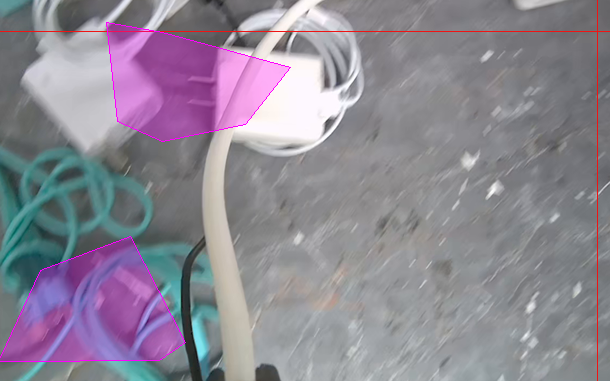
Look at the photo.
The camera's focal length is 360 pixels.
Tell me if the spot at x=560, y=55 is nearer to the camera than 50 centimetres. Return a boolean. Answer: True
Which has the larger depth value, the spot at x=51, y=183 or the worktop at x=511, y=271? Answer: worktop at x=511, y=271
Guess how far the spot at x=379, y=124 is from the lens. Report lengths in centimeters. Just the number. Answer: 25.1
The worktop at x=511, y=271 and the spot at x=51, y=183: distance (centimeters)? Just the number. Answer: 28.6
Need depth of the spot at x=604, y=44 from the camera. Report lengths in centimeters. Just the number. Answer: 31.9
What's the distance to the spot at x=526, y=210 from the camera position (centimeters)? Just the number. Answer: 27.3
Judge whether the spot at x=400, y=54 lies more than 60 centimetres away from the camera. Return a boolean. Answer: False
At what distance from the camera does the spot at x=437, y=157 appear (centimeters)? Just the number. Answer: 25.9
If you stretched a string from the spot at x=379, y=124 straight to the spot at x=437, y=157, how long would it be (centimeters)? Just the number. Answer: 4.4
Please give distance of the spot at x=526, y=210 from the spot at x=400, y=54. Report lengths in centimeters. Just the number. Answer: 13.0
